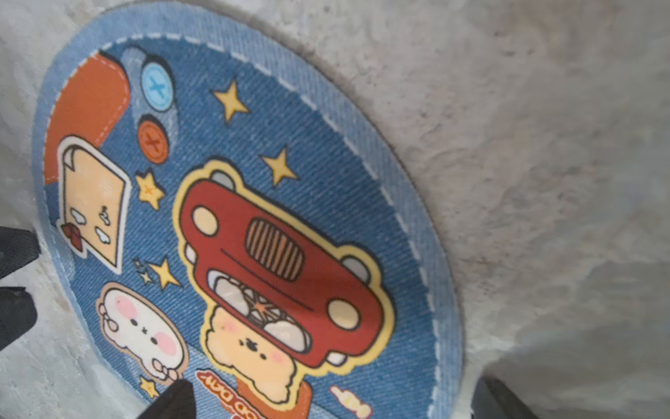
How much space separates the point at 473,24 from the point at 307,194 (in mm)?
53

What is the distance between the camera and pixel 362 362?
10.7 centimetres

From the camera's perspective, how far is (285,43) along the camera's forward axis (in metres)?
0.080

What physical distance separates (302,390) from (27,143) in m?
0.141

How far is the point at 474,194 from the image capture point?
0.246 feet

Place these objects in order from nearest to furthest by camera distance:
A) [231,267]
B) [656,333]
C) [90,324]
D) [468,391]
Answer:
[656,333] < [468,391] < [231,267] < [90,324]

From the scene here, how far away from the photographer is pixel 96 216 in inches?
5.47

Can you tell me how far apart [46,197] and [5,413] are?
277 millimetres

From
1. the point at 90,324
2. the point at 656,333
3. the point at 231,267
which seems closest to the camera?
the point at 656,333

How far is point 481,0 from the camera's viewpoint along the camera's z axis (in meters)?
0.061

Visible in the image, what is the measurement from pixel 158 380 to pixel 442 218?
155 millimetres

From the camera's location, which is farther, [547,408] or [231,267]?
[231,267]

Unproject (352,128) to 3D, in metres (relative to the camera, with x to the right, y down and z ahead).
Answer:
(0.004, -0.018, 0.081)

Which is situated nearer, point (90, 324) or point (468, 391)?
point (468, 391)

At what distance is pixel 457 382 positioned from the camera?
3.74 inches

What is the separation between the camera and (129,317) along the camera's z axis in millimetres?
157

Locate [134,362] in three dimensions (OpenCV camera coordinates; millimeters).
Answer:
(-95, 67, 170)

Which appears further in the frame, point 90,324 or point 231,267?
point 90,324

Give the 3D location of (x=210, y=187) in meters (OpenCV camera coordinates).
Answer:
(-0.038, -0.006, 0.107)

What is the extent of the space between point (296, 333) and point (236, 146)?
0.192ft

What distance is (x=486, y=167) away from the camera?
0.072 m

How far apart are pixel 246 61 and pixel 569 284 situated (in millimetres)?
88

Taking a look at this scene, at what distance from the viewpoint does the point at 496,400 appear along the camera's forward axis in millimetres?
85
